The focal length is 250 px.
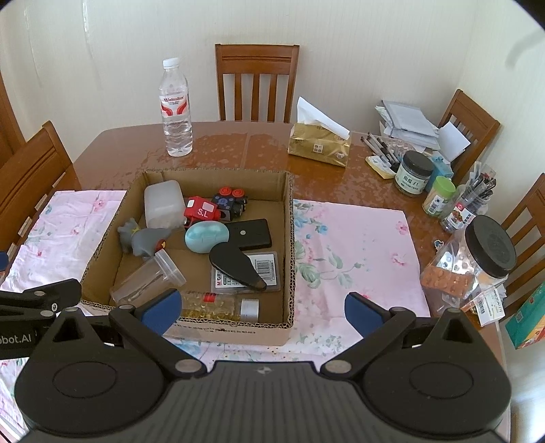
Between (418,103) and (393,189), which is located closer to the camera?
(393,189)

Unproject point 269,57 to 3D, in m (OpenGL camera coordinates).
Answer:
(0.024, 0.802, -0.952)

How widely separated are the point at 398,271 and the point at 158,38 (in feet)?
4.444

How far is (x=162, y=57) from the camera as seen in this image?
3.177ft

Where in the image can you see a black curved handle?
(235, 265)

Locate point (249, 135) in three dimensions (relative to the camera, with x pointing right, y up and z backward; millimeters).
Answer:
(-36, 240, -590)

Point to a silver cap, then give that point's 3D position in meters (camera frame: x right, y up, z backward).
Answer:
(250,310), at (-0.015, -0.082, -0.261)

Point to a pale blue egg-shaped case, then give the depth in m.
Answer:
[206, 237], 0.322 m

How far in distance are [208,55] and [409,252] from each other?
119.3cm

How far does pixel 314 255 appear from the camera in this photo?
374 mm

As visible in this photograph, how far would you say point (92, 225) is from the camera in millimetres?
390

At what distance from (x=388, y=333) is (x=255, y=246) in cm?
29.2

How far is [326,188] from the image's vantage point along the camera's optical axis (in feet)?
1.562

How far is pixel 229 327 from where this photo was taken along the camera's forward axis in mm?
229

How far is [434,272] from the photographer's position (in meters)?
0.330

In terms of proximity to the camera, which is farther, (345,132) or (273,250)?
(345,132)

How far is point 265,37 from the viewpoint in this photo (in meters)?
0.918

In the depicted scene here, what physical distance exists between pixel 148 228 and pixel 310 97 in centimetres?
115.1

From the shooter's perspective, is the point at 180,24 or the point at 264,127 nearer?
the point at 264,127

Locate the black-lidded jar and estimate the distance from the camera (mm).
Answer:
[477, 262], 225 mm

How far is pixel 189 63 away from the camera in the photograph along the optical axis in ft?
3.318
